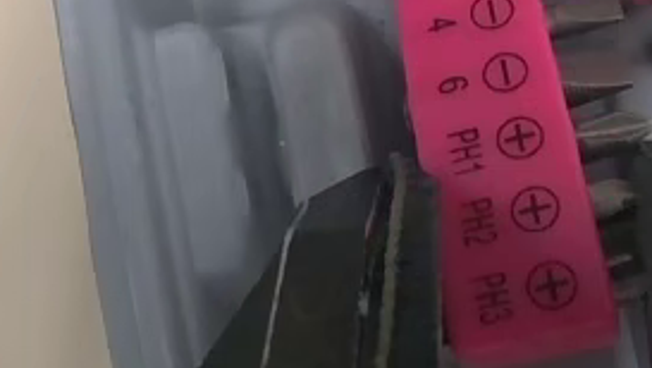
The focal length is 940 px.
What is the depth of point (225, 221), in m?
0.107
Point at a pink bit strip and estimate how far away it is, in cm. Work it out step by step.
Pixel: (497, 94)
Edges: (420, 162), (575, 131)
Size in the image = sqrt((575 - 420)**2 + (162 - 131)**2) = 158 px
Actual size ~ 1.6 cm
Distance = focal length * actual size / size in the image = 940 * 1.6 / 158 = 9.5 cm
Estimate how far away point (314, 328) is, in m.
0.067
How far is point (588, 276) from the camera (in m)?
0.091
